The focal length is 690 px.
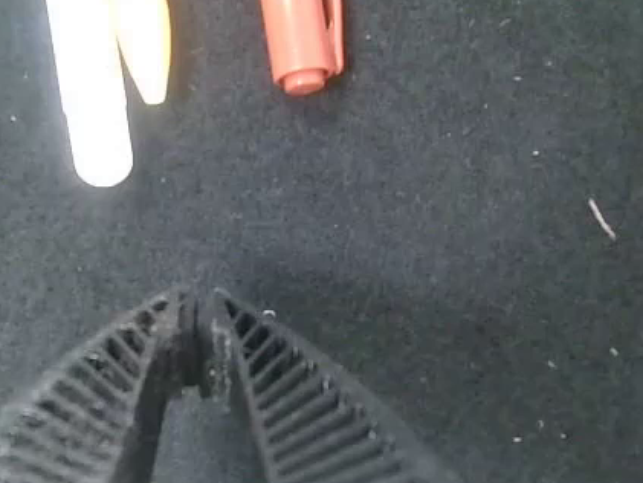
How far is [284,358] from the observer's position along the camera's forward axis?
112mm

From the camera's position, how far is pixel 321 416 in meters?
0.10

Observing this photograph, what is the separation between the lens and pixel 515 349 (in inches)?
5.89

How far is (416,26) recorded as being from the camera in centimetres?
14.9

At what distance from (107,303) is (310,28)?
7.0cm

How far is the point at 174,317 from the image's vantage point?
0.12m

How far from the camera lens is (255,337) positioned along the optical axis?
11.8 centimetres

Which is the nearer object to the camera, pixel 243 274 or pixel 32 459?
pixel 32 459

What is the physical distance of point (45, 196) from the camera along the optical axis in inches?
5.52

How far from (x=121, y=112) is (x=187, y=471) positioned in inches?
2.97

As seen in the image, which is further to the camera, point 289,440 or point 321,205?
point 321,205

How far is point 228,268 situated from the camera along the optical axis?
0.471 ft

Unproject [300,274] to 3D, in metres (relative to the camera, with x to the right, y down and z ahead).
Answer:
(-0.004, 0.007, 0.145)

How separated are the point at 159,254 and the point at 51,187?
0.03m

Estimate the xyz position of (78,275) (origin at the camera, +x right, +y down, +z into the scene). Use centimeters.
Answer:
(-5.1, 0.7, 14.1)

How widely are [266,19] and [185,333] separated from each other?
0.07 metres

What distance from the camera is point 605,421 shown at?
0.15 metres

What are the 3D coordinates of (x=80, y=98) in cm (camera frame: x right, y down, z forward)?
(-4.8, -2.9, 13.4)

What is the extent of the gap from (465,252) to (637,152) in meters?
0.04
